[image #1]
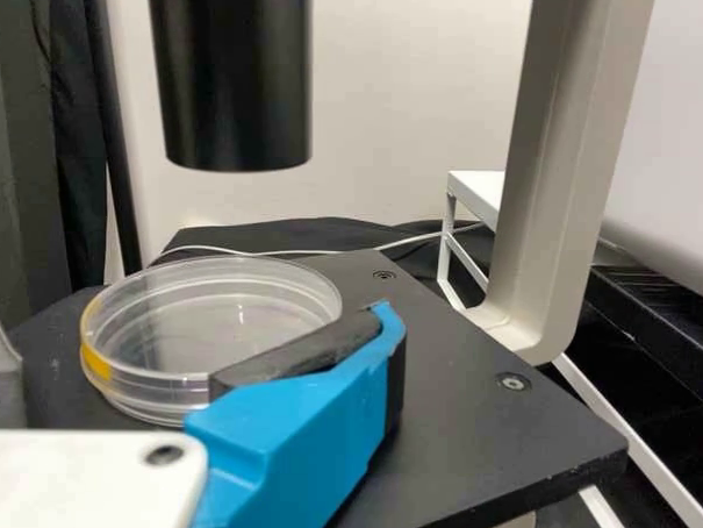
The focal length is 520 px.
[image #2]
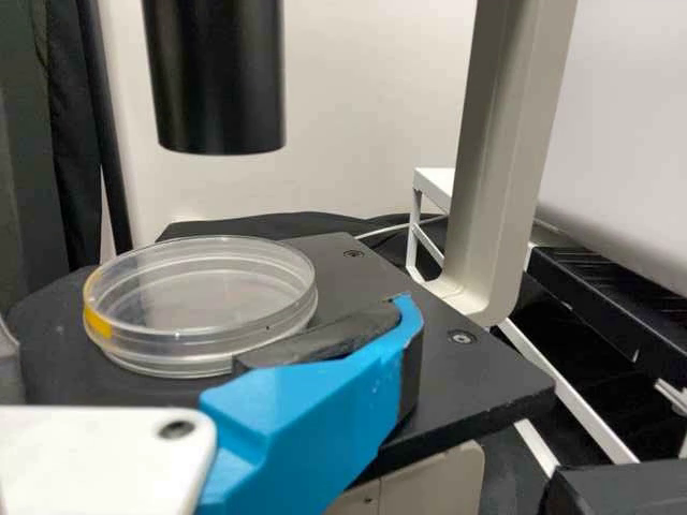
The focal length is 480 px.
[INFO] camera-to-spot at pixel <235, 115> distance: 0.156m
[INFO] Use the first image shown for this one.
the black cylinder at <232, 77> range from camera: 0.137m
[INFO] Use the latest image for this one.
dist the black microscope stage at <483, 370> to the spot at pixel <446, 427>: 0.034m
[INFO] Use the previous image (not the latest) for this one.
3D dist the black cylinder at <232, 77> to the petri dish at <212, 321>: 0.097m
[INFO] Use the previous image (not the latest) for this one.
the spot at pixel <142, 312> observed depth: 0.195m
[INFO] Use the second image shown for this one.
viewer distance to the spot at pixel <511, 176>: 0.218m
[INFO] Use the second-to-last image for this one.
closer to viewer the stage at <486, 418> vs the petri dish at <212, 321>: the stage
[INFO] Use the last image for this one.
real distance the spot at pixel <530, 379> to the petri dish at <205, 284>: 0.134m
